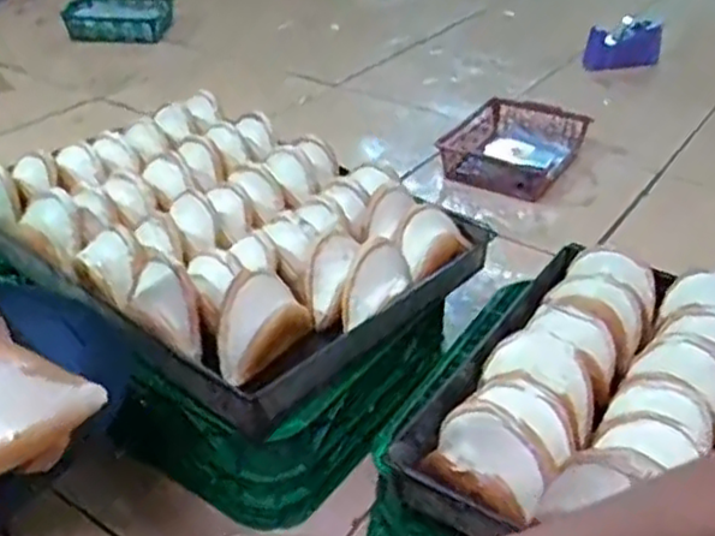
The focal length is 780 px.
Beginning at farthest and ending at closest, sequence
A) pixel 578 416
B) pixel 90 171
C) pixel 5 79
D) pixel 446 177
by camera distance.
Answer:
pixel 5 79 > pixel 446 177 > pixel 90 171 > pixel 578 416

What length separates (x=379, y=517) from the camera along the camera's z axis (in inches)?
30.96

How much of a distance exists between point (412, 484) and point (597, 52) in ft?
5.632

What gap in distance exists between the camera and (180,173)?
106.4 centimetres

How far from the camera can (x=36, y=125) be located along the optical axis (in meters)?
1.655

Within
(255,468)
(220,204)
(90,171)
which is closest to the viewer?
(255,468)

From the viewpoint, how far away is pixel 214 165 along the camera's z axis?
108.6 centimetres

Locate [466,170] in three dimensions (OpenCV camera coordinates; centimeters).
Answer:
(21.0, -18.9, 150.9)

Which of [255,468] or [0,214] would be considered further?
[0,214]

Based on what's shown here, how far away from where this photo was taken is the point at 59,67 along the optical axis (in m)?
2.045

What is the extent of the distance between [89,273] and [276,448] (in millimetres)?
292

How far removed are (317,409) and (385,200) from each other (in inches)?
11.23

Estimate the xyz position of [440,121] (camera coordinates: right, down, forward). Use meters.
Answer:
(0.201, -0.353, 1.896)

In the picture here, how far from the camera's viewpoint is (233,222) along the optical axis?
0.975 meters

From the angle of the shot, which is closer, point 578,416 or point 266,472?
point 578,416

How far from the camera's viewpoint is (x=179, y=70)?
1.968 metres

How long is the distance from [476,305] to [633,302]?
429 mm

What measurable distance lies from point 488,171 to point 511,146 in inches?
9.40

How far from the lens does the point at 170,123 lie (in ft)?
3.937

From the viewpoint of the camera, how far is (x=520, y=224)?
59.96 inches

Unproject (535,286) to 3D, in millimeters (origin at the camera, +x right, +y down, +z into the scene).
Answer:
(200, 21, 880)

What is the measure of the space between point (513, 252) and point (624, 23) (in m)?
1.020

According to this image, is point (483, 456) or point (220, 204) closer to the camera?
point (483, 456)
